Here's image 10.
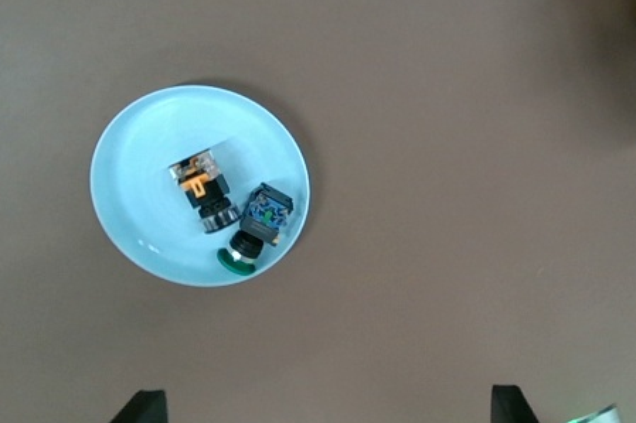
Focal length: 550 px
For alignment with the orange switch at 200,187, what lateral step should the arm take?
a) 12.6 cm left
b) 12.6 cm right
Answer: a
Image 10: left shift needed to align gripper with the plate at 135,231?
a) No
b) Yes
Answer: b
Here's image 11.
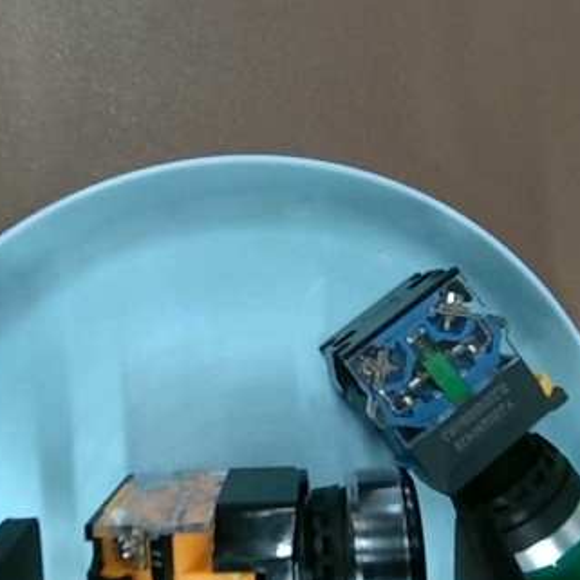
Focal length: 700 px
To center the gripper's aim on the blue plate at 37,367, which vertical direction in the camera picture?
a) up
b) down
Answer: a
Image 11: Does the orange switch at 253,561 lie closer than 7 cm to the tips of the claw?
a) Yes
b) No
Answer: a
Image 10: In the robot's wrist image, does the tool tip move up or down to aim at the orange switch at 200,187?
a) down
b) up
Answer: b
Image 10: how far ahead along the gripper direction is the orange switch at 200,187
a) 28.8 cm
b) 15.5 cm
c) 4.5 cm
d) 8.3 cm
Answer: a
